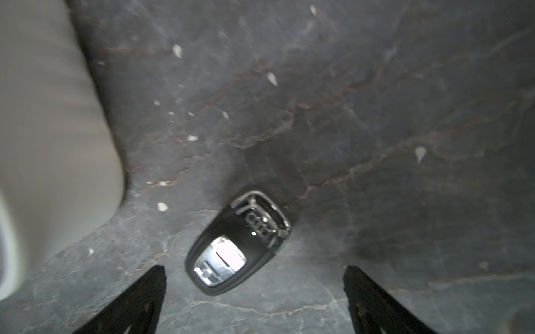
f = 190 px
how far the car key from gripper fingers
Roughly is fine. Tell me briefly.
0.02 meters in a straight line.
